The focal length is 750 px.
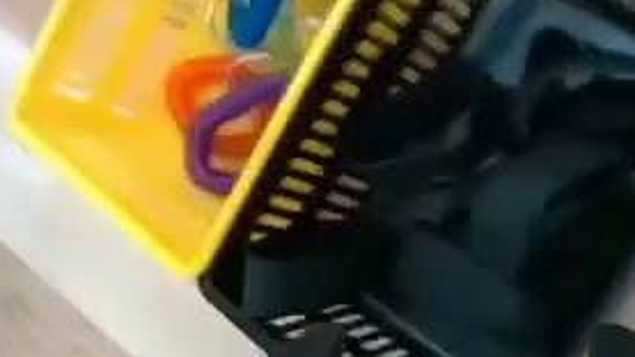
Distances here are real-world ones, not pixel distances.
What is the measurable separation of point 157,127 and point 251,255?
0.356 feet

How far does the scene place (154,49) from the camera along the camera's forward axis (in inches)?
12.47

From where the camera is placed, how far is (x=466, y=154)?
232mm

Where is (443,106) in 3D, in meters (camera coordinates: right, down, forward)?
(0.042, -0.023, 0.243)

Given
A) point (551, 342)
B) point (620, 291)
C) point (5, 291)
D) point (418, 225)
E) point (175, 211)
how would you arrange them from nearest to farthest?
point (620, 291), point (551, 342), point (418, 225), point (175, 211), point (5, 291)

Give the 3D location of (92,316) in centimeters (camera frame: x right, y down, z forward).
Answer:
(-9.8, 6.2, 33.9)

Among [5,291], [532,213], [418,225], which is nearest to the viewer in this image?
[532,213]

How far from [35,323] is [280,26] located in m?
0.184

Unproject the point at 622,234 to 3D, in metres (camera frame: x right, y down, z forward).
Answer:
(0.086, 0.016, 0.201)

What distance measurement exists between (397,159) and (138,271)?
14.0cm

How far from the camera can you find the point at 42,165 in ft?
1.213

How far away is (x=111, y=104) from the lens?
315mm

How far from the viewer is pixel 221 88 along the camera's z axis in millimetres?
308

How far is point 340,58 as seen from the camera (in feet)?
0.756

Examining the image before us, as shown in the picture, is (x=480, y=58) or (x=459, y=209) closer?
(x=459, y=209)

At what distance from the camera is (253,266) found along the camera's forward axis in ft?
0.743

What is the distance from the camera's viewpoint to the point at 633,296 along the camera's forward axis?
0.222 m

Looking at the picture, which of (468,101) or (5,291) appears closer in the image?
(468,101)

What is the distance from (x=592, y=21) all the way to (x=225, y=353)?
0.185 m

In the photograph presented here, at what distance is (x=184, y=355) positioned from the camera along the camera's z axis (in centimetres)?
30.9

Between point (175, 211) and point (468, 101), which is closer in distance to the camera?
point (468, 101)

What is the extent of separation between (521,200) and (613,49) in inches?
2.61

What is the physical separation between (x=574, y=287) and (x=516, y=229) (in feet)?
0.086
